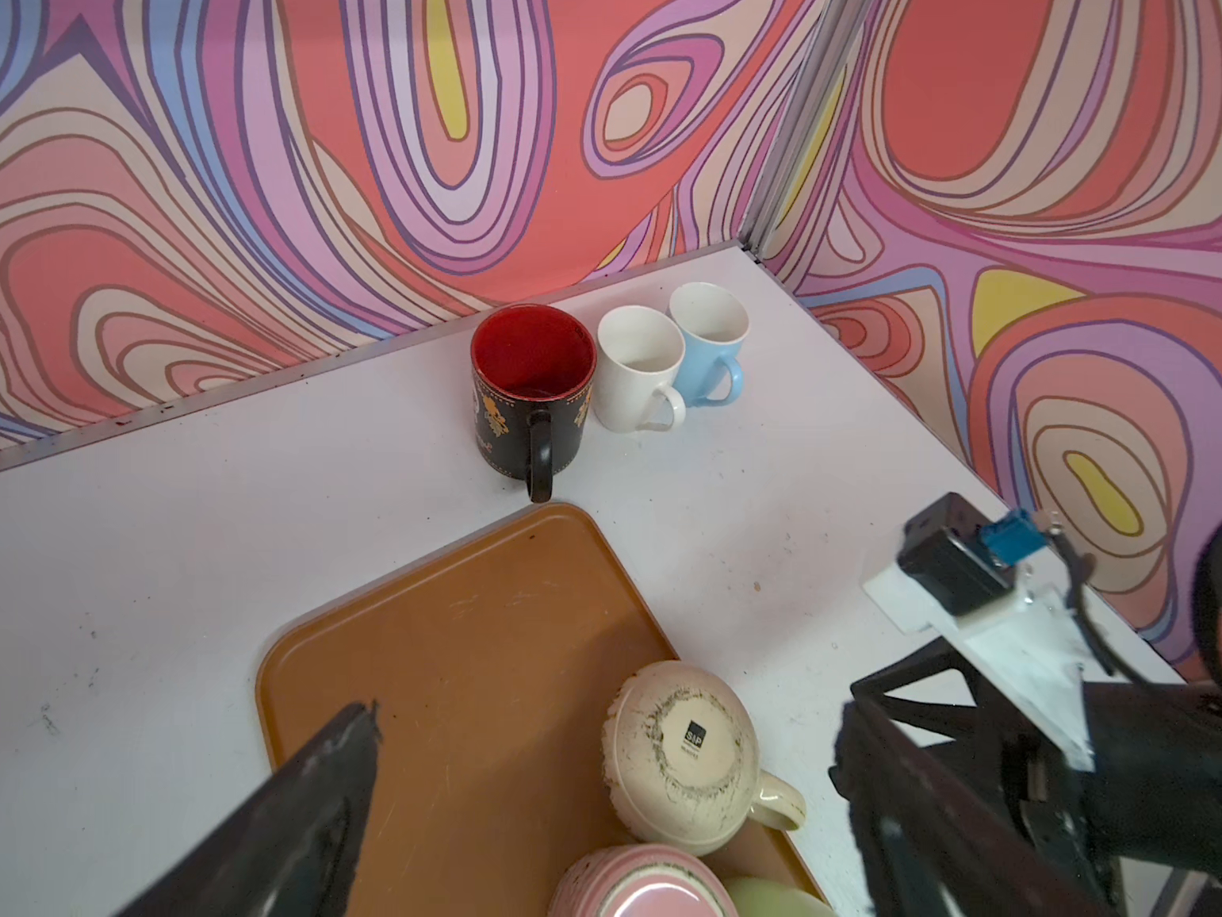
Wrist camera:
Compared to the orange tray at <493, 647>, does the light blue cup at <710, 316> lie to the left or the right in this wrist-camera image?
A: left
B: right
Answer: B
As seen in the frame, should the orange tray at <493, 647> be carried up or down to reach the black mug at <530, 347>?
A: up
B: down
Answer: A
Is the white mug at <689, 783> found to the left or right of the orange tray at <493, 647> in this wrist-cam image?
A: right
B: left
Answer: A
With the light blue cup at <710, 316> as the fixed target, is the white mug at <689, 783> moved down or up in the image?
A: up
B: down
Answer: A
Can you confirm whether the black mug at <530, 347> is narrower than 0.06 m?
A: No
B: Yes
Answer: A
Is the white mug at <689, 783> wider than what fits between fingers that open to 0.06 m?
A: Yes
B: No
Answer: A
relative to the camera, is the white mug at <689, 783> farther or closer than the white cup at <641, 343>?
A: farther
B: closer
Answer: B
